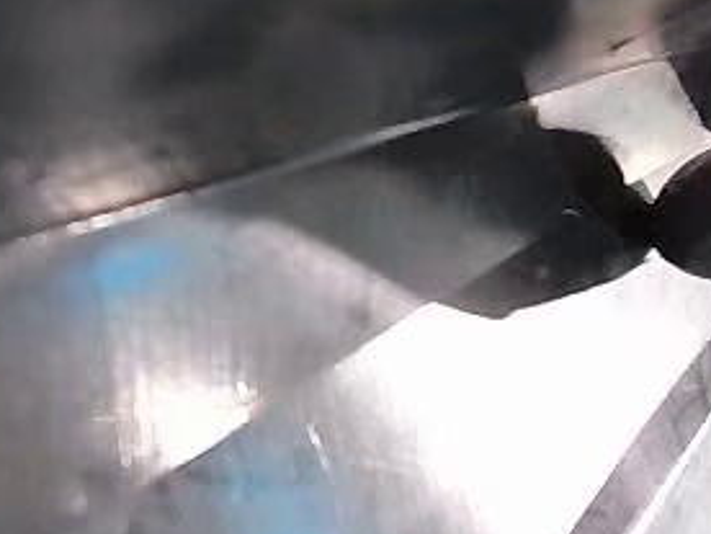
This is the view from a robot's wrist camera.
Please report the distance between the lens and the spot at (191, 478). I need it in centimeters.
I'd estimate 9.6 centimeters.
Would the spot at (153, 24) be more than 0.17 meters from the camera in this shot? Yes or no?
no
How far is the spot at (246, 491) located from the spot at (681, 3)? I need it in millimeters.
Approximately 82 millimeters.
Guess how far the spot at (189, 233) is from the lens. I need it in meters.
The depth is 0.099 meters.
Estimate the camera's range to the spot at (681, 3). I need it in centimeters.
The depth is 9.6 centimeters.
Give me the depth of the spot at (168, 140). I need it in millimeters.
88 millimeters, roughly.
